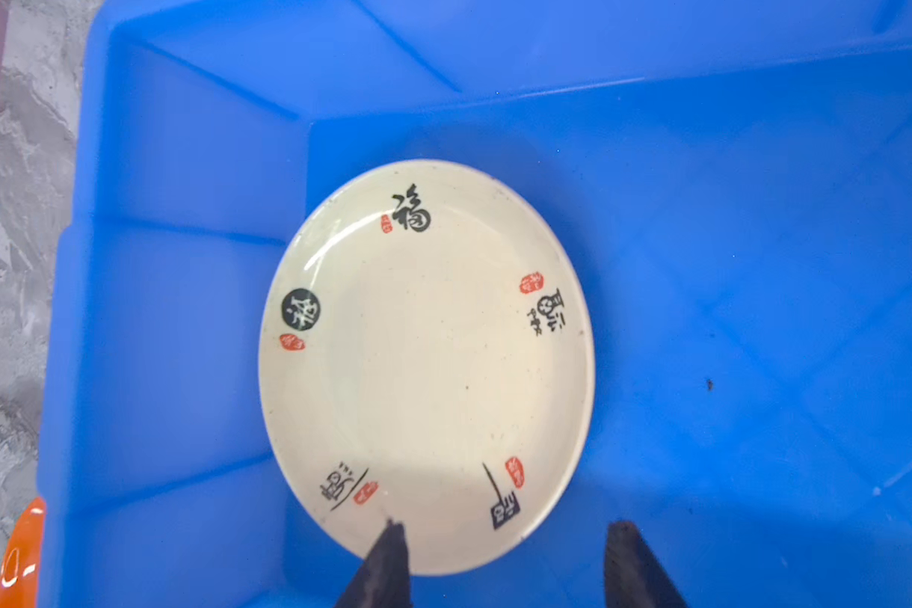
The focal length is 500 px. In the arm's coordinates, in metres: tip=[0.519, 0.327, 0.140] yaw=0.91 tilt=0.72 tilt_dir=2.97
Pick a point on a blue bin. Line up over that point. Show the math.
Blue bin: pixel (832, 71)
Spot straight below the gripper: (609, 454)
Offset right in the image ~ 0.080 m
Offset up in the image ~ 0.123 m
Image right, in the arm's axes = (cos(yaw), sin(yaw)) = (cos(0.91), sin(0.91)) = (0.614, 0.790)
Image up, in the arm's axes = (-sin(yaw), cos(yaw)) = (-0.790, 0.614)
Move = offset right * image right + offset up * image up = 0.080 * (0.614, 0.790) + 0.123 * (-0.790, 0.614) = (-0.048, 0.139) m
New position = tip + move = (0.519, 0.327) + (-0.048, 0.139) = (0.471, 0.466) m
Length of the move = sqrt((-0.048)**2 + 0.139**2) = 0.147 m
Lined up before the move (within 0.02 m)? 0.147 >= 0.02, so no
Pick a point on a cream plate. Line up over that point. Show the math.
Cream plate: pixel (428, 354)
Spot straight below the gripper: (609, 454)
Offset right in the image ~ -0.073 m
Offset up in the image ~ 0.034 m
Image right, in the arm's axes = (cos(yaw), sin(yaw)) = (cos(0.91), sin(0.91)) = (0.614, 0.790)
Image up, in the arm's axes = (-sin(yaw), cos(yaw)) = (-0.790, 0.614)
Move = offset right * image right + offset up * image up = -0.073 * (0.614, 0.790) + 0.034 * (-0.790, 0.614) = (-0.072, -0.037) m
New position = tip + move = (0.519, 0.327) + (-0.072, -0.037) = (0.447, 0.290) m
Length of the move = sqrt((-0.072)**2 + (-0.037)**2) = 0.081 m
Lined up before the move (within 0.02 m)? 0.081 >= 0.02, so no
